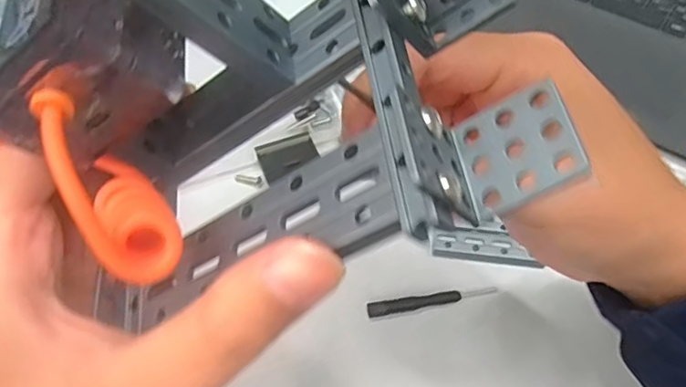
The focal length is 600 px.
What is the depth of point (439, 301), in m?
0.32
